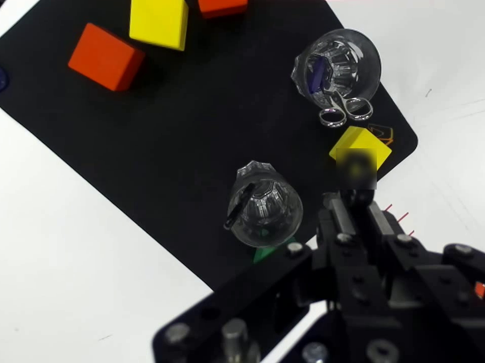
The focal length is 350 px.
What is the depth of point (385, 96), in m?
0.470
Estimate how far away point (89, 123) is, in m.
0.418
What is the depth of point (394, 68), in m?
0.461
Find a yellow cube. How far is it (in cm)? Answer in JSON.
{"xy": [157, 15], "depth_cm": 35.2}
